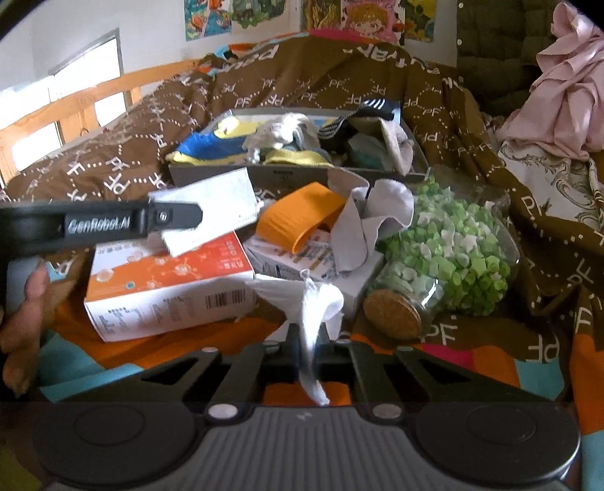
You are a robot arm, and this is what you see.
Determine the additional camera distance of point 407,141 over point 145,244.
Point 407,141 is farther by 114 mm.

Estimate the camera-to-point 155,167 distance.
Point 155,167 sits about 351 mm away.

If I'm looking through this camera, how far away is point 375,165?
Around 339 mm.

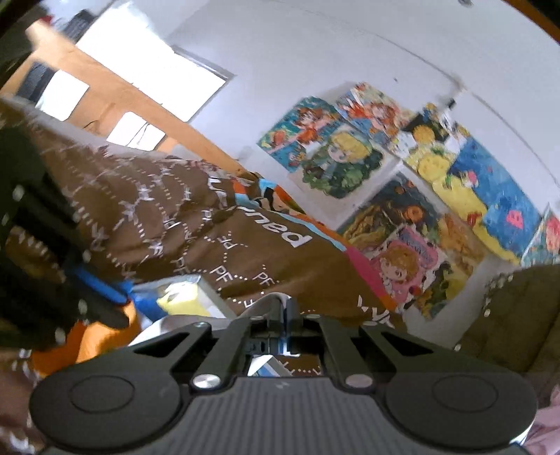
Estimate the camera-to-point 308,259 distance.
Point 308,259 sits about 552 mm away.

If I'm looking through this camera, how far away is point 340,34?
Around 1112 mm.

